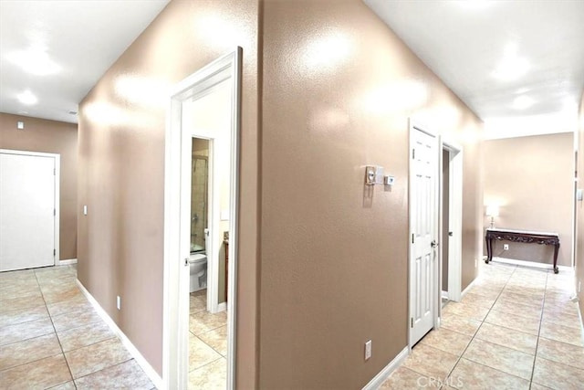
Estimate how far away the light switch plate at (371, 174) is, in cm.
201.8
